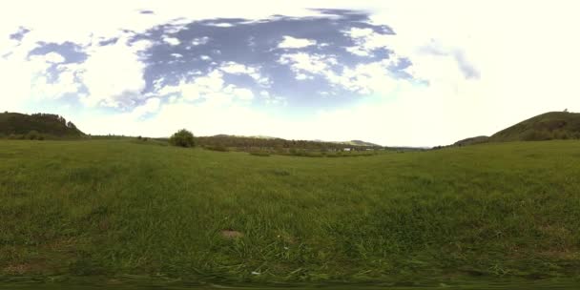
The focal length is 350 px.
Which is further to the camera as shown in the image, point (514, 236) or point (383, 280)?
point (514, 236)

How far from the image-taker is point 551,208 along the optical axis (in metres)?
16.0

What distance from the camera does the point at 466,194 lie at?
59.9 feet

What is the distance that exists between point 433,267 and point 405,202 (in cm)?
688

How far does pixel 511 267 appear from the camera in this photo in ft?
35.8

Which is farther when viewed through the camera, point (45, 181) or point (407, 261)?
point (45, 181)

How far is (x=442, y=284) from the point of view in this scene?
8.12 m

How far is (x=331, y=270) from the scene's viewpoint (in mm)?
10617

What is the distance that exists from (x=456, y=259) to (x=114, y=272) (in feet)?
36.0

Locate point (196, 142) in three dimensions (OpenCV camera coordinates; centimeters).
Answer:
(-2129, -54, 7856)

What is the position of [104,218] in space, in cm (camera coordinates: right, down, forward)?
(-811, 323, 1515)

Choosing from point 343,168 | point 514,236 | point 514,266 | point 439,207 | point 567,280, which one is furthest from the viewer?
point 343,168

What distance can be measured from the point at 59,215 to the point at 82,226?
6.33 feet

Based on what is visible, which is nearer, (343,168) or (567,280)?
(567,280)

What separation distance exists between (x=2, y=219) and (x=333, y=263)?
14277mm

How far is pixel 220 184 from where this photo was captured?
2086 cm

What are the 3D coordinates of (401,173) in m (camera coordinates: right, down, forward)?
(7.72, 1.95, 24.08)

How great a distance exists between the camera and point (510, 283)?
327 inches

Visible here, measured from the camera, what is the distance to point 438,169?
24.4 metres

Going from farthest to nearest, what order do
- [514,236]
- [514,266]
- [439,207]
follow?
[439,207] > [514,236] > [514,266]

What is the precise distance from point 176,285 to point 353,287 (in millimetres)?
4214

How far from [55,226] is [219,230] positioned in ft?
22.9

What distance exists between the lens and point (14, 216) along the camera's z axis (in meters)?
15.4
